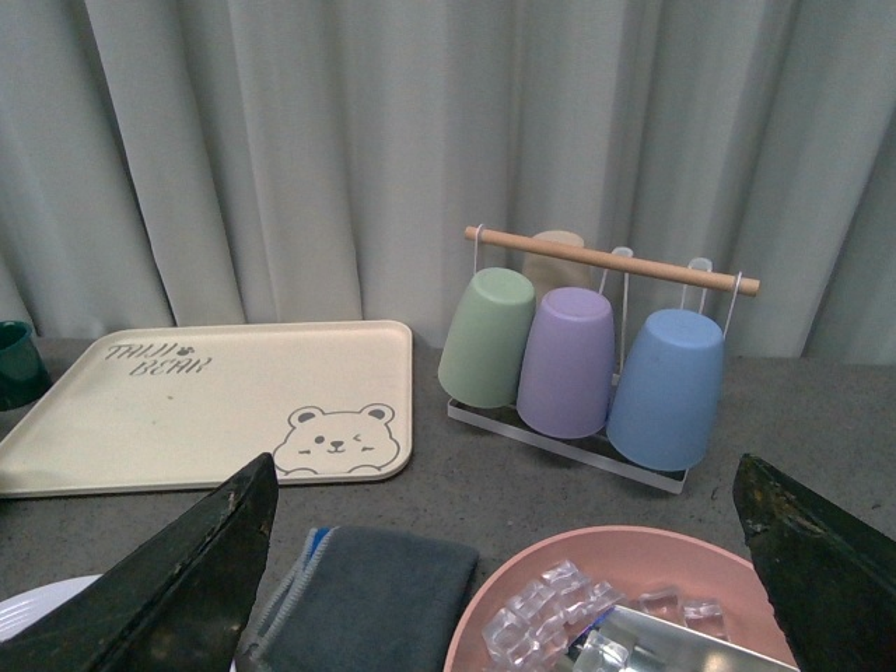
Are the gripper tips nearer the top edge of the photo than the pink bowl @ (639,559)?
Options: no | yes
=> yes
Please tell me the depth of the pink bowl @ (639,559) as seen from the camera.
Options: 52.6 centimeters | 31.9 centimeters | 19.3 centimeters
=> 31.9 centimeters
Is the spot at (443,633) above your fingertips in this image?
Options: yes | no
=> no
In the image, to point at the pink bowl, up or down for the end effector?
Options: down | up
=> down
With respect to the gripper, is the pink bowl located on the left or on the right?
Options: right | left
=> right
